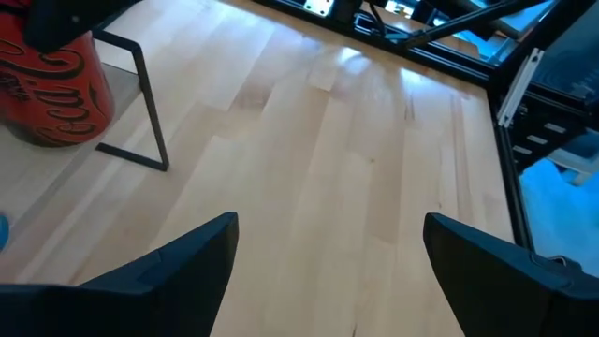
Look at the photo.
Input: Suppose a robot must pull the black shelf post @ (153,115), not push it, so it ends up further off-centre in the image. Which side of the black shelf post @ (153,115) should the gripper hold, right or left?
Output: Left
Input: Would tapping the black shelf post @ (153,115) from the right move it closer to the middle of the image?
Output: No
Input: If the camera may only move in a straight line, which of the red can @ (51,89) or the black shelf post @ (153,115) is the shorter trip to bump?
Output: The red can
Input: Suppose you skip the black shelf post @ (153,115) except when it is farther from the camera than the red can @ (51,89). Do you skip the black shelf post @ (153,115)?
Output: No
